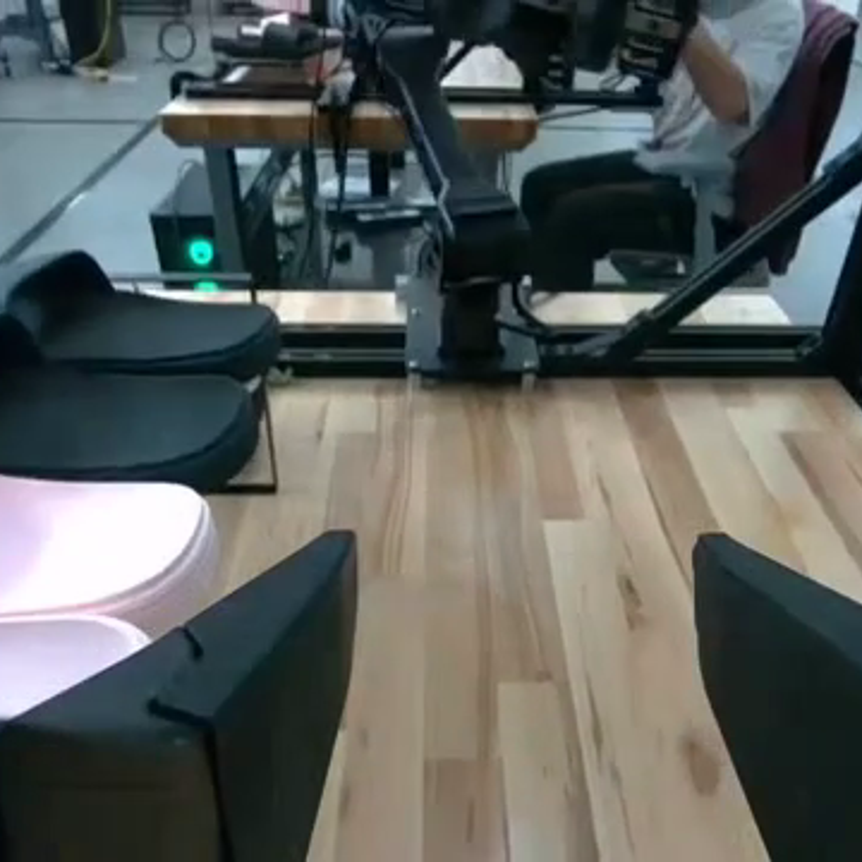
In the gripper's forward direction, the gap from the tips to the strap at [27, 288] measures 33.6 cm.
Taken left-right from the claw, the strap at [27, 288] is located 25.7 cm left.
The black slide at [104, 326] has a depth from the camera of 45.2 cm.
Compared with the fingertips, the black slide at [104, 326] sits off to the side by 22.4 cm left.
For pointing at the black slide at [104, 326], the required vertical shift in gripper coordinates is down.
